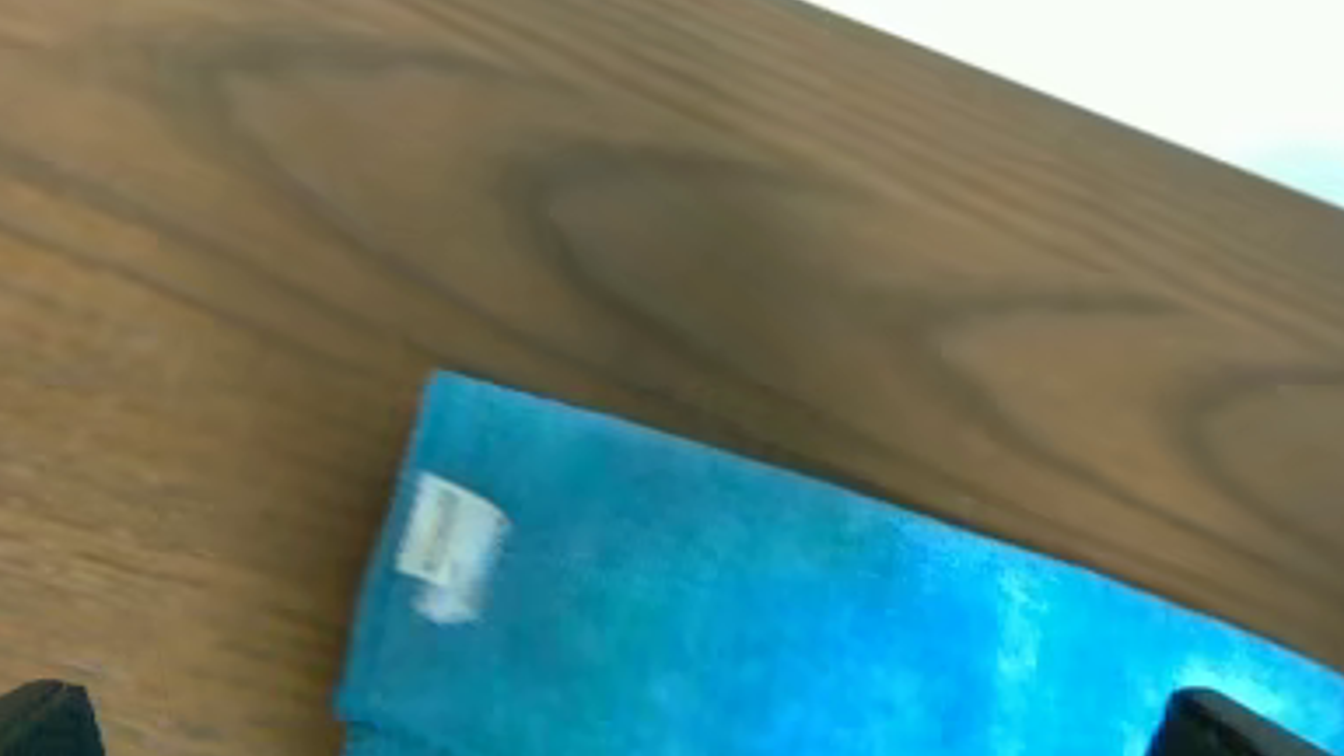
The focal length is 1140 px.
**Question:** Pretend the robot grabs the small white sewn-in label and brings it to the cloth at pixel x=750, y=712. Does the gripper carry it left or right in the frame?
Options: right | left
**Answer:** right

**Question:** Down or up: in the picture, where is the cloth at pixel x=750, y=712 compared with the small white sewn-in label?
Options: down | up
**Answer:** down

**Question:** Does the width of the small white sewn-in label exceed 0.34 in?
Options: Yes | No
**Answer:** Yes

